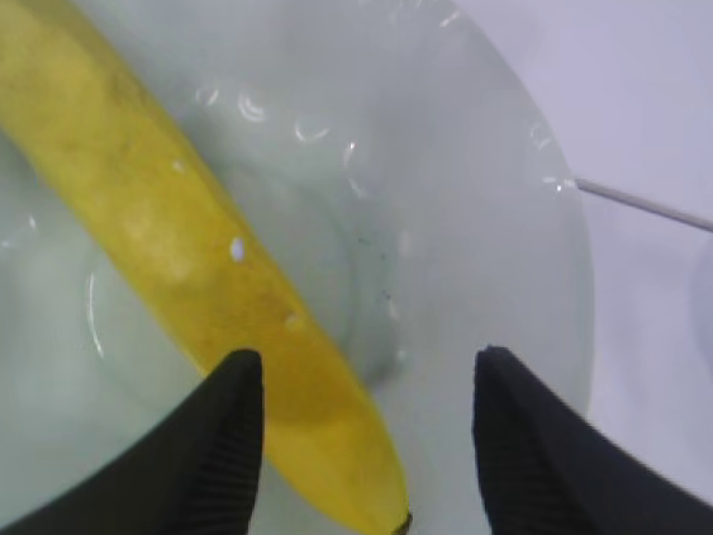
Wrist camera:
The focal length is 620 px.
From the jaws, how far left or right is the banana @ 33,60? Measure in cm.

Left 7.7 cm.

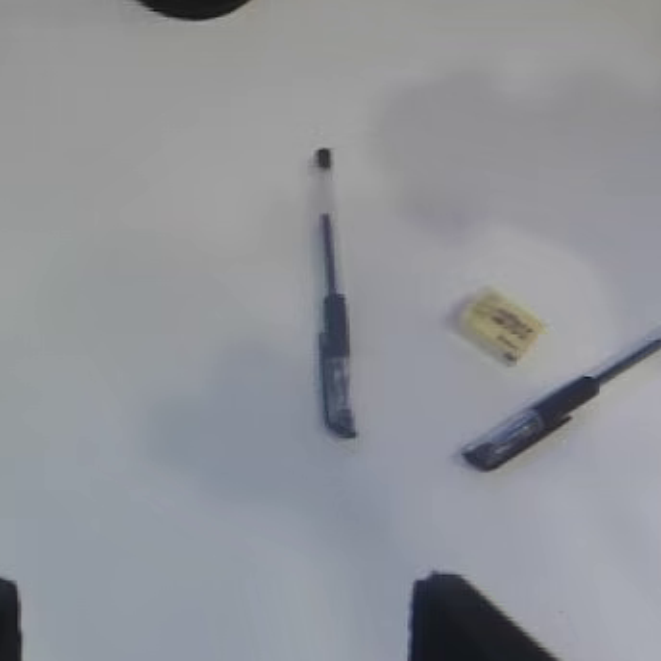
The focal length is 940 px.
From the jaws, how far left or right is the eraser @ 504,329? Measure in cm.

Right 13.0 cm.

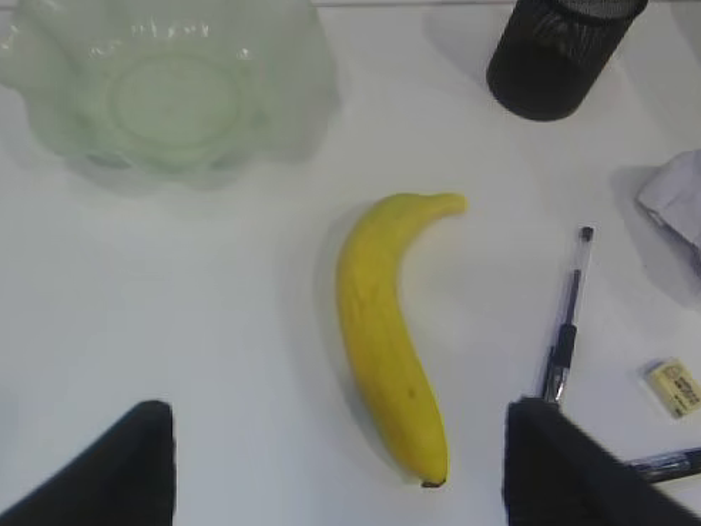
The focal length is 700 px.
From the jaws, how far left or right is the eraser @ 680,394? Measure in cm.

Right 21.5 cm.

